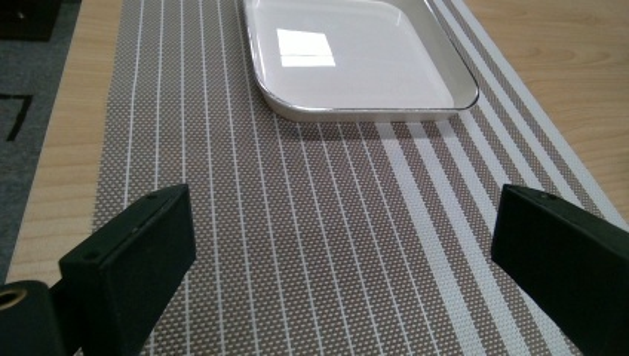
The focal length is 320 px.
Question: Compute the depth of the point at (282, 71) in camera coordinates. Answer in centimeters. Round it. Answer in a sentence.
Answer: The camera sees the point at (282, 71) at a depth of 21 cm.

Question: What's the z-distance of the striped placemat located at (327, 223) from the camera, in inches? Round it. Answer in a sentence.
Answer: From where the picture was taken, the striped placemat located at (327, 223) is about 6 in away.

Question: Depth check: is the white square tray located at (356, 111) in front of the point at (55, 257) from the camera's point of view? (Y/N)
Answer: N.

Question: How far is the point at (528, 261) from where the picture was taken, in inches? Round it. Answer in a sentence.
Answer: The point at (528, 261) appears at a camera distance of 3 in.

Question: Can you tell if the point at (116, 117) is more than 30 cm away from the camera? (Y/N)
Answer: N.

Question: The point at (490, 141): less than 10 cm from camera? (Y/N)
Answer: N.

